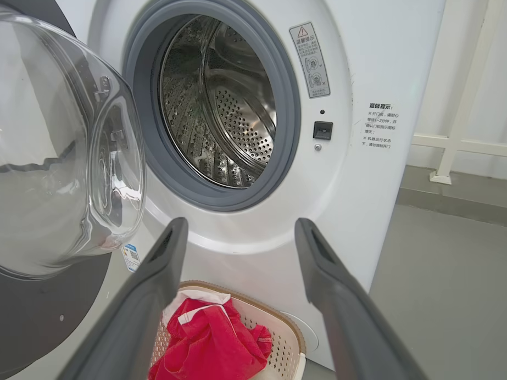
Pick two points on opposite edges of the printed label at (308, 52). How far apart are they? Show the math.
Real size: about 8.3 cm
Edge pixels: (300, 24), (322, 96)
Size in the image = sqrt((322 - 300)^2 + (96 - 24)^2) = 75 px
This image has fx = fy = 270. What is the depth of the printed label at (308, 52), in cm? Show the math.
Distance from the camera = focal length * real size / size in the image = 270 * 8.3 / 75 = 29.9 cm
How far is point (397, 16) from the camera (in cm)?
23.9
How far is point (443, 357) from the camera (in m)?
0.53
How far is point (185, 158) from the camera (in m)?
0.59
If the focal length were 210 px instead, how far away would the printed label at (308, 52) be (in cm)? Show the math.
Distance from the camera = focal length * real size / size in the image = 210 * 8.3 / 75 = 23.2 cm
